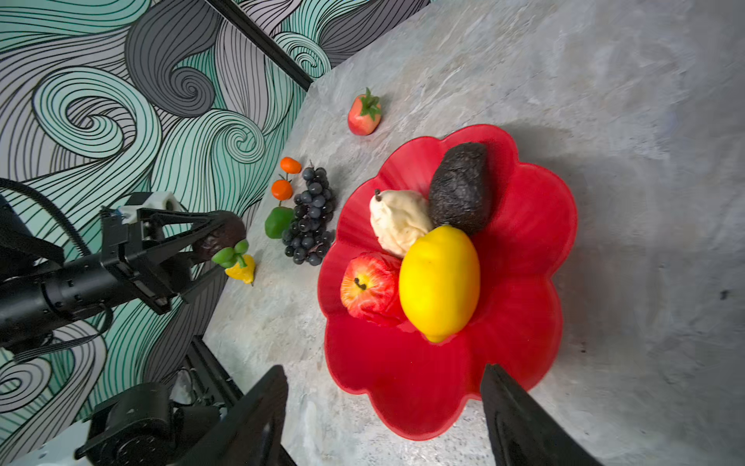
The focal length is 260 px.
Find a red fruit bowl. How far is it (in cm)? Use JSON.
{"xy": [420, 379], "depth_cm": 21.7}
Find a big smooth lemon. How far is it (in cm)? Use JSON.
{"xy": [440, 272], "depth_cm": 20.2}
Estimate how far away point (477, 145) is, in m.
0.231
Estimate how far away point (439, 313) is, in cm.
19.7
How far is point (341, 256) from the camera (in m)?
0.317
